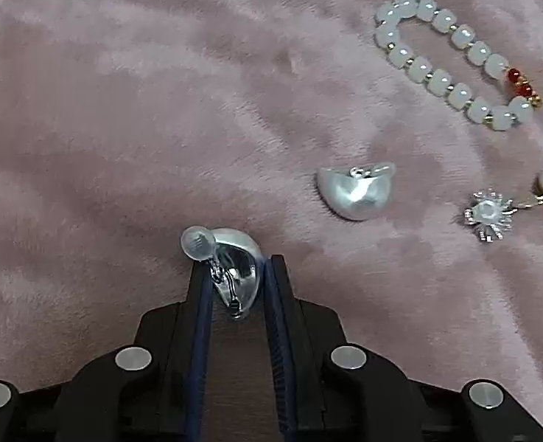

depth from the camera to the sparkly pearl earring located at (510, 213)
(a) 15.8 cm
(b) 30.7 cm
(a)
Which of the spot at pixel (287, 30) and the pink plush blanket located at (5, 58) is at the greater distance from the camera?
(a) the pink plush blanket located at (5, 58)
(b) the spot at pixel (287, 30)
(b)
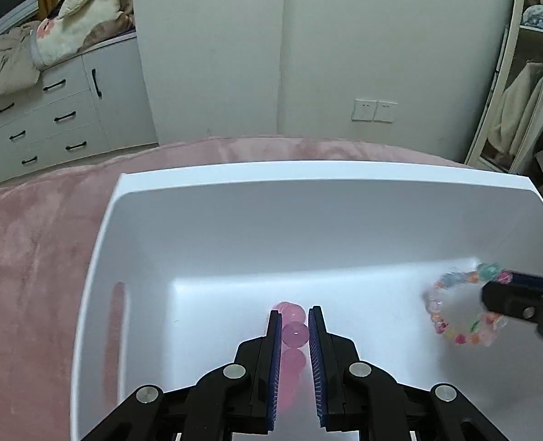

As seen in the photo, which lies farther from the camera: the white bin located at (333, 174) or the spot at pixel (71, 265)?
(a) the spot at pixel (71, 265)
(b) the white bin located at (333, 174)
(a)
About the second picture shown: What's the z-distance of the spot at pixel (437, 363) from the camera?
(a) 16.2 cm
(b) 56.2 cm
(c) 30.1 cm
(a)
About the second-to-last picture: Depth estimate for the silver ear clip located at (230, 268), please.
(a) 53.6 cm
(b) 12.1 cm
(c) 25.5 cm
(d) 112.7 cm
(b)
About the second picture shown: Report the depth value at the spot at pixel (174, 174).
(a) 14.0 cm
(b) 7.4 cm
(a)
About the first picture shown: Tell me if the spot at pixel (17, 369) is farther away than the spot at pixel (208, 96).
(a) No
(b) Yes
(a)
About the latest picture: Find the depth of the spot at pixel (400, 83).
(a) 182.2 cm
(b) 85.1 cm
(b)
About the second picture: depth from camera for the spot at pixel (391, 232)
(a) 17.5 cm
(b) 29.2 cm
(a)
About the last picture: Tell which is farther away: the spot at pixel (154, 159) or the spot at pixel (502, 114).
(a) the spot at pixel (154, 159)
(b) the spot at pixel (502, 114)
(b)
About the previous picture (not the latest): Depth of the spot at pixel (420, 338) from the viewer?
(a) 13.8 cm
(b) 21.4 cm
(a)
